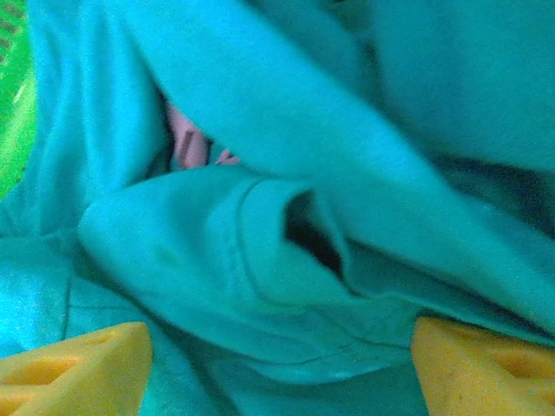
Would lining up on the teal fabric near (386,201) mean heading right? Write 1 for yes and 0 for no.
1
